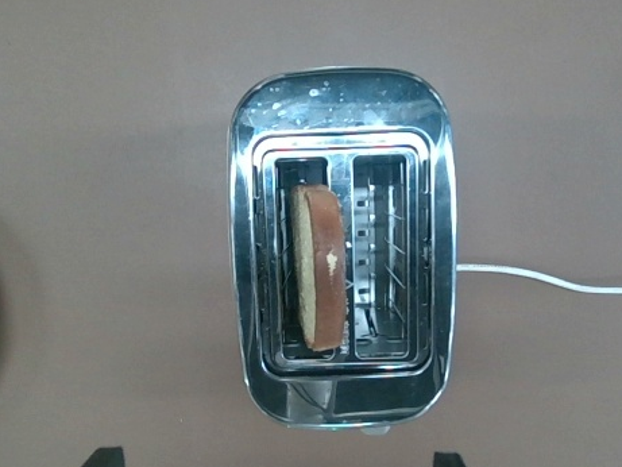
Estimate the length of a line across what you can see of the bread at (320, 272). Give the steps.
Real size ≈ 10.1 cm
Opposite edges: (314, 185), (327, 348)
Size in pixels = sqrt((327 - 314)^2 + (348 - 185)^2) = 164 px
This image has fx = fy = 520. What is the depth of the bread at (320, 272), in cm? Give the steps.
Distance = focal length * real size / size in pixels = 520 * 10.1 / 164 = 32.0 cm
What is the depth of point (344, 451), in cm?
57.4
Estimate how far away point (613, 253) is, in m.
0.537
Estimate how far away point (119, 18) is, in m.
0.501
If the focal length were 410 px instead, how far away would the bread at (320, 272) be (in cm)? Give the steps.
Distance = focal length * real size / size in pixels = 410 * 10.1 / 164 = 25.2 cm
